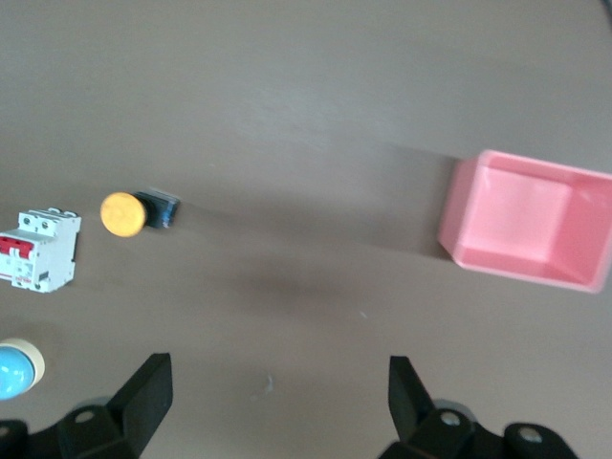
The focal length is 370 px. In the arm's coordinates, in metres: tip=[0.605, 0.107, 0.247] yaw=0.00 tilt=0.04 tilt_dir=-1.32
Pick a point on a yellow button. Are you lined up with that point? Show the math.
Yellow button: at (125, 213)
Where the gripper would land: (294, 250)
Offset right in the picture ≈ -0.145 m
Offset up in the picture ≈ 0.052 m
Picture right, in the arm's axes = (cos(yaw), sin(yaw)) = (cos(0.00), sin(0.00)) = (1.000, 0.000)
Picture up, in the arm's axes = (-sin(yaw), cos(yaw)) = (0.000, 1.000)
Move = offset right × picture right + offset up × picture up = -0.145 × (1.000, 0.000) + 0.052 × (0.000, 1.000) = (-0.145, 0.052) m
New position = tip + move = (0.605, 0.107) + (-0.145, 0.052) = (0.460, 0.159) m
Length of the move = √((-0.145)² + 0.052²) = 0.154 m
Lined up (within 0.02 m)? 0.154 ≥ 0.02, so no
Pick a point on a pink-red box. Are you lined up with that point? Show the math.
Pink-red box: at (528, 221)
Where the gripper would land: (294, 250)
Offset right in the picture ≈ 0.261 m
Offset up in the picture ≈ 0.027 m
Picture right, in the arm's axes = (cos(yaw), sin(yaw)) = (cos(0.00), sin(0.00)) = (1.000, 0.000)
Picture up, in the arm's axes = (-sin(yaw), cos(yaw)) = (0.000, 1.000)
Move = offset right × picture right + offset up × picture up = 0.261 × (1.000, 0.000) + 0.027 × (0.000, 1.000) = (0.261, 0.027) m
New position = tip + move = (0.605, 0.107) + (0.261, 0.027) = (0.866, 0.134) m
Length of the move = √(0.261² + 0.027²) = 0.262 m
Lined up (within 0.02 m)? 0.262 ≥ 0.02, so no
